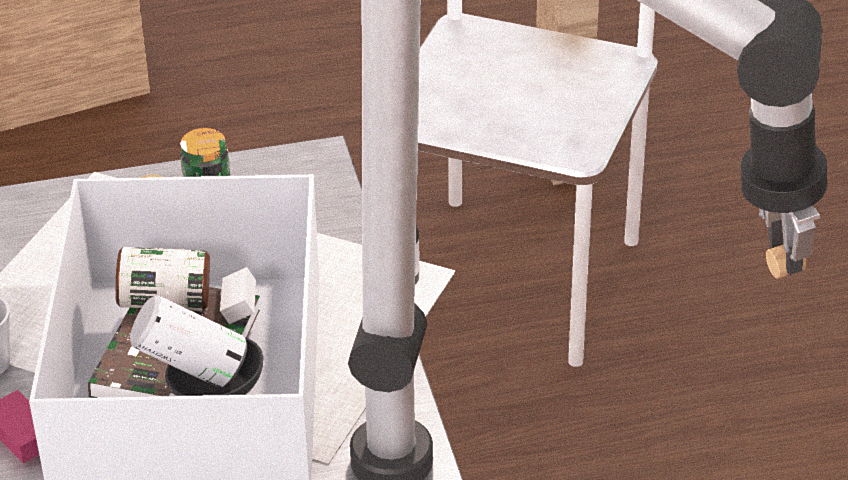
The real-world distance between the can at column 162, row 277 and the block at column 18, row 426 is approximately 0.8 ft.
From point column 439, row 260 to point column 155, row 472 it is 5.8 ft.
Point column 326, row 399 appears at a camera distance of 7.9 ft.
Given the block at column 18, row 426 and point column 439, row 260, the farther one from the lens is point column 439, row 260.
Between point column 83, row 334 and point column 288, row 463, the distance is 1.3 ft.
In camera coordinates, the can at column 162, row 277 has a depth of 7.8 ft.
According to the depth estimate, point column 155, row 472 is 7.3 ft from the camera.
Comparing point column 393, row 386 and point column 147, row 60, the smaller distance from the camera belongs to point column 393, row 386.
